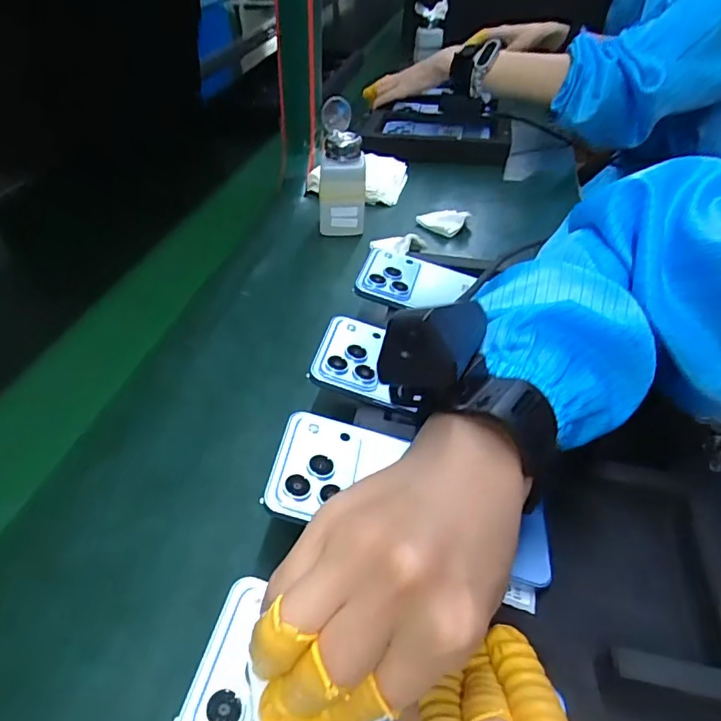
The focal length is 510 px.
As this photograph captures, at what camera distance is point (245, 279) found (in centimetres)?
52.8

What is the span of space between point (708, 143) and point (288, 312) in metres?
0.672

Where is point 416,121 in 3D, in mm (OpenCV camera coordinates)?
(77, -369, 852)

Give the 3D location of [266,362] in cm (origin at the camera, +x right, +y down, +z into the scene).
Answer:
(-8.5, 0.3, 44.0)

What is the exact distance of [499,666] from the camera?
8.35 inches

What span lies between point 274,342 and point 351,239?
20.7cm

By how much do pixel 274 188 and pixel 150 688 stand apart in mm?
610

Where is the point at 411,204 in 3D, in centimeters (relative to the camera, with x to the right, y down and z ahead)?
(5.6, -19.0, 66.7)

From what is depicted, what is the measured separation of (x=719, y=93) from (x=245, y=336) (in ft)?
2.239

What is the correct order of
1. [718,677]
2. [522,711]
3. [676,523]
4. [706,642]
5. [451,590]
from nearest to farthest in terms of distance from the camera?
[451,590]
[522,711]
[718,677]
[706,642]
[676,523]

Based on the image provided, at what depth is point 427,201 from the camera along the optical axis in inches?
26.51

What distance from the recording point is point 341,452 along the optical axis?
1.003 ft

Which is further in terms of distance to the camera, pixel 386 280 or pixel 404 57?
pixel 404 57

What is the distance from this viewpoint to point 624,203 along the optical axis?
0.308 meters

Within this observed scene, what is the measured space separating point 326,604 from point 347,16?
8.434ft

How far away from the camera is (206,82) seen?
4.188ft

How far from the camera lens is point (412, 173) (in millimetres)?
739

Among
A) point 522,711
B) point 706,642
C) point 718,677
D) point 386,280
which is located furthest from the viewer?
point 386,280

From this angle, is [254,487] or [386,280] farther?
[386,280]

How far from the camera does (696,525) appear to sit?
307 millimetres

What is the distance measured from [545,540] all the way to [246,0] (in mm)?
2279

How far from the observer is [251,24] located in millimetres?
2021

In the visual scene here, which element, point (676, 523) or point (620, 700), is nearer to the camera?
point (620, 700)
